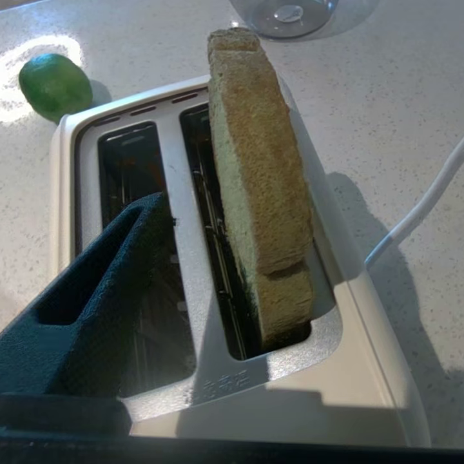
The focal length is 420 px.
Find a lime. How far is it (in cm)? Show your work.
Pixel: (55, 86)
Opposite edges: (26, 99), (83, 72)
Apparent size = √((83 − 26)² + (99 − 72)²) = 63 px
Real size ≈ 6.1 cm
Depth = focal length × real size / apparent size = 420 × 6.1 / 63 = 40.7 cm
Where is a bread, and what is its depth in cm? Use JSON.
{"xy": [264, 192], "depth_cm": 10.4}
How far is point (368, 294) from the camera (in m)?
0.149
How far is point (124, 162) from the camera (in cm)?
20.0
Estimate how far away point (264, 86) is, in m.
0.110
